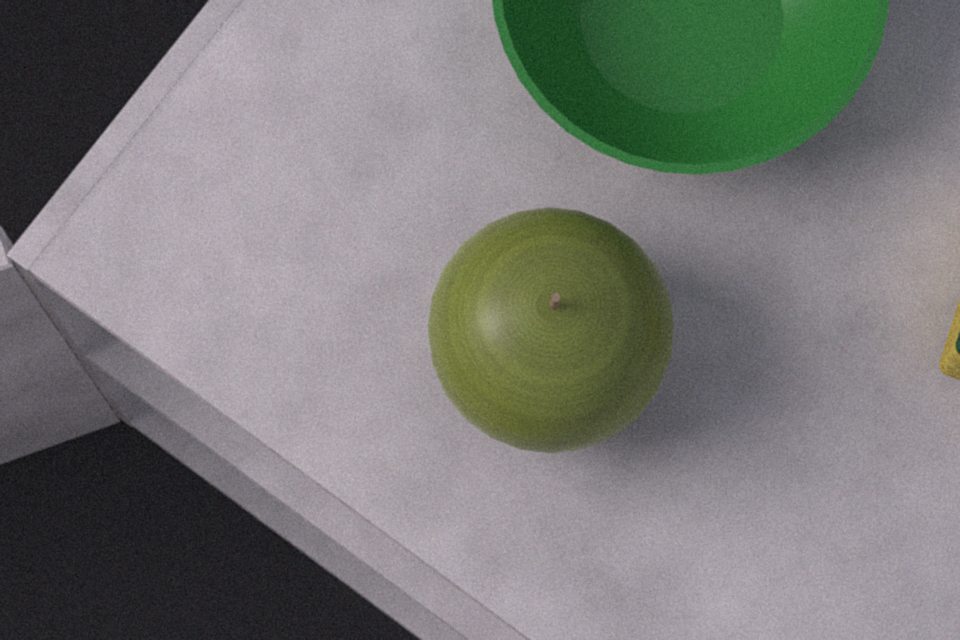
The distance between the lens and the spot at x=302, y=547 is 1.083 meters.
From where the picture was taken, the spot at x=439, y=631 is about 1.076 meters away.
Relative to the camera, the spot at x=210, y=357 sits at a depth of 0.832 meters.
